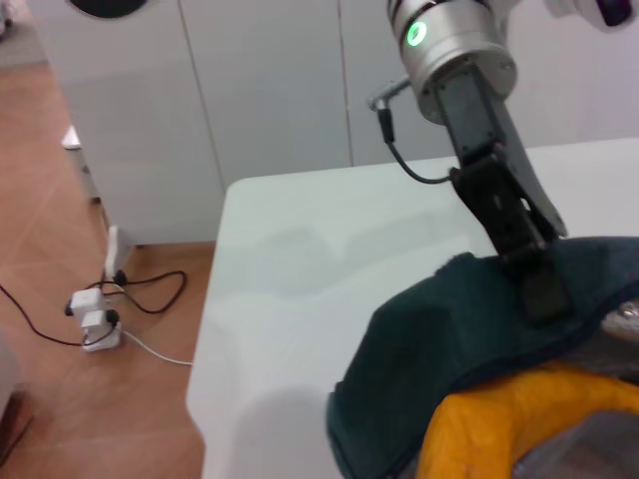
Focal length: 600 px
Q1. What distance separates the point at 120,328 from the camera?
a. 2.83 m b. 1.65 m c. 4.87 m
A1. b.

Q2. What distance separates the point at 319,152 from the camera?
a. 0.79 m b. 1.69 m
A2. b.

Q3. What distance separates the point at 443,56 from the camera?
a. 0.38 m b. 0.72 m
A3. a.

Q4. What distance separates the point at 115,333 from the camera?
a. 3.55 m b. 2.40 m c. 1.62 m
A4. c.

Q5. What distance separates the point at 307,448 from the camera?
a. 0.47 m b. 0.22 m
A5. a.

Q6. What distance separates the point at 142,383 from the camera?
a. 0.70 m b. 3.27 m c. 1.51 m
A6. c.

